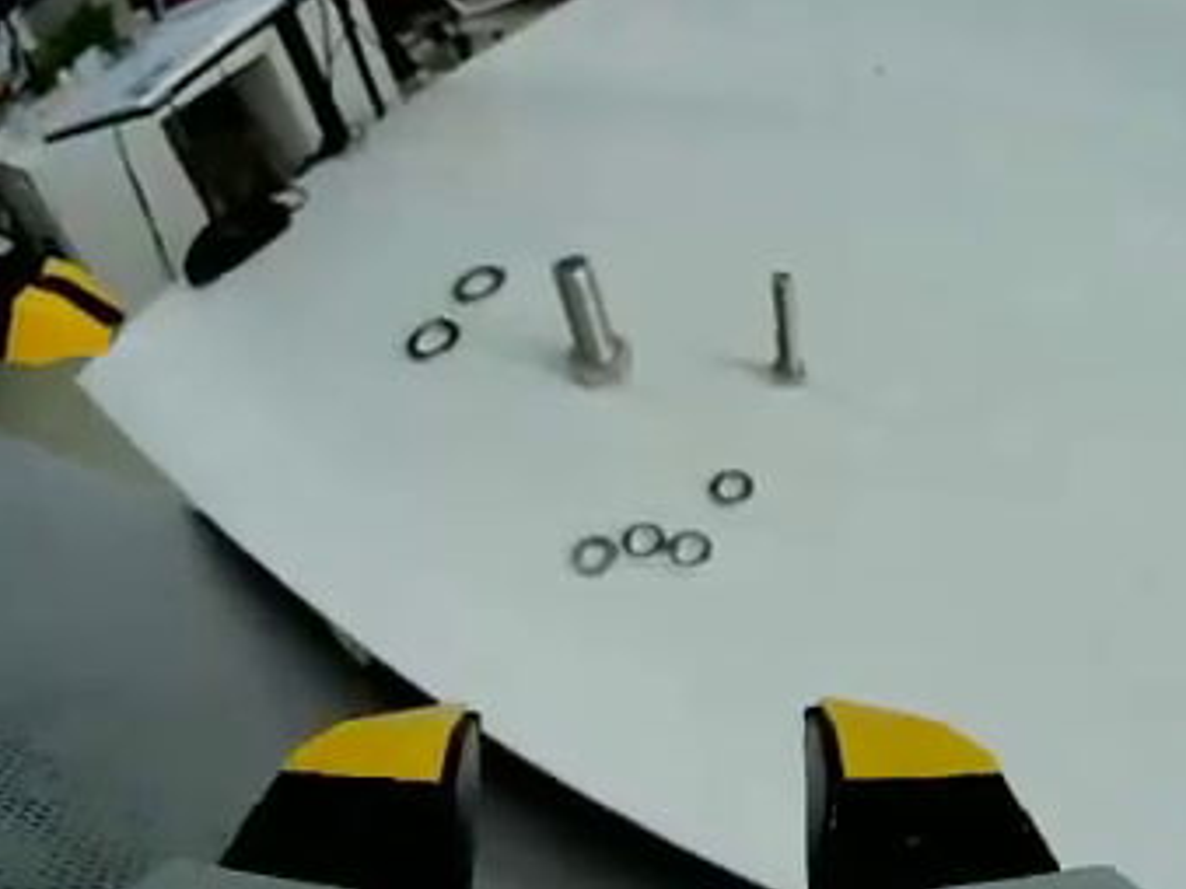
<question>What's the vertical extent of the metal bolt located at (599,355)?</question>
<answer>0.064 metres</answer>
